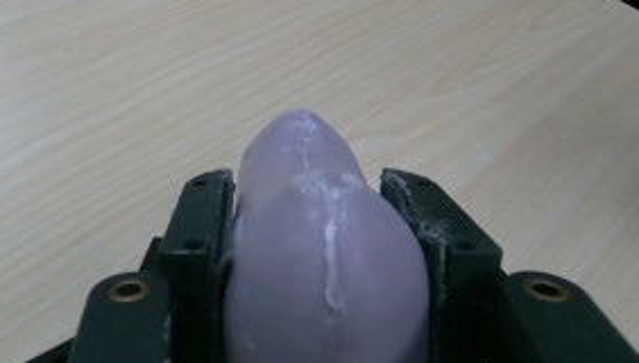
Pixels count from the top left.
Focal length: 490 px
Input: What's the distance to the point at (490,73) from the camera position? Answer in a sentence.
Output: The distance between the lens and the point at (490,73) is 40.2 centimeters.
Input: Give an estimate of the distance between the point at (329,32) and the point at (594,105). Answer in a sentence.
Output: The distance of the point at (329,32) from the point at (594,105) is about 21.4 centimeters.
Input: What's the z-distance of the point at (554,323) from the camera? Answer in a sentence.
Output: The point at (554,323) has a depth from the camera of 6.6 centimeters.
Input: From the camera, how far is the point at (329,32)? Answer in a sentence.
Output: Relative to the camera, the point at (329,32) sits at a depth of 39.4 centimeters.
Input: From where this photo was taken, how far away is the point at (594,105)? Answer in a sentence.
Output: The point at (594,105) lies at roughly 40.5 centimeters from the camera.
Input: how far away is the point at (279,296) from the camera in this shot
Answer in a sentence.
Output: Seen from the camera, the point at (279,296) lies at a depth of 6.9 centimeters.
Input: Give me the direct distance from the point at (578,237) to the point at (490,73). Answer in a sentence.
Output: Taking depth into account, the point at (578,237) and the point at (490,73) are 14.8 centimeters apart.
